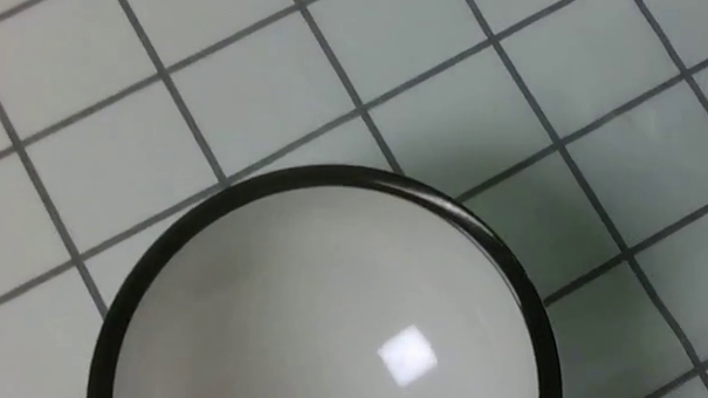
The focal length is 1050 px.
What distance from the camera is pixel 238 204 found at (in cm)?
26.6

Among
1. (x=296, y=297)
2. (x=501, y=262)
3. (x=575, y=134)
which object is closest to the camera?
(x=501, y=262)

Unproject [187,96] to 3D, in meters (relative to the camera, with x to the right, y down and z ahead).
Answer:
(-0.050, -0.031, 0.331)

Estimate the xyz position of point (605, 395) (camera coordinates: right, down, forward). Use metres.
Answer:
(0.073, 0.057, 0.301)

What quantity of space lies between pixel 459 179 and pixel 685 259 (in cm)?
7.3

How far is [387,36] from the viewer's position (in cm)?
33.4

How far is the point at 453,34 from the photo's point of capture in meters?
0.334

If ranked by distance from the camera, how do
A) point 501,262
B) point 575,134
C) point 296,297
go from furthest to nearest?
1. point 575,134
2. point 296,297
3. point 501,262

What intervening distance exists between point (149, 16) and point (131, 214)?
6.3 centimetres

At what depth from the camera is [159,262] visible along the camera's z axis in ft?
0.859

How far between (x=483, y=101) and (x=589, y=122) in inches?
1.32

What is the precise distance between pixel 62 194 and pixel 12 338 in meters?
0.044

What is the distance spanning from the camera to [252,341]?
29.3 centimetres

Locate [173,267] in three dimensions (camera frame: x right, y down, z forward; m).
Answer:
(-0.044, 0.017, 0.266)

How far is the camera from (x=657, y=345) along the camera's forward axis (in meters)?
0.304

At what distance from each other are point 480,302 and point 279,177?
6.0cm

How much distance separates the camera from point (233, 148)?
0.326m

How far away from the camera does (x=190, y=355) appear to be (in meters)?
0.283

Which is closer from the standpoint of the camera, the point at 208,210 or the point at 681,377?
the point at 208,210

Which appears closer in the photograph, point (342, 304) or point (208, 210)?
point (208, 210)

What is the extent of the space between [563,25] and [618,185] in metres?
0.055

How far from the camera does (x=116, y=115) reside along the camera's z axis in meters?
0.330
